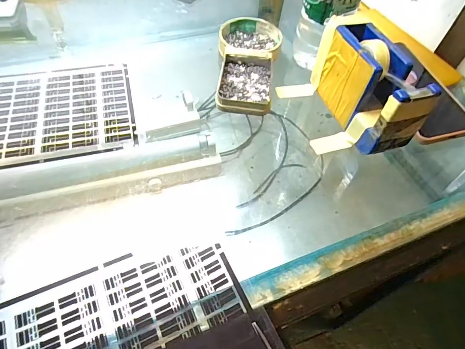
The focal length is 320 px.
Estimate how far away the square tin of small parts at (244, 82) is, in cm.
37.7
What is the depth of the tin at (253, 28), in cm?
43.1
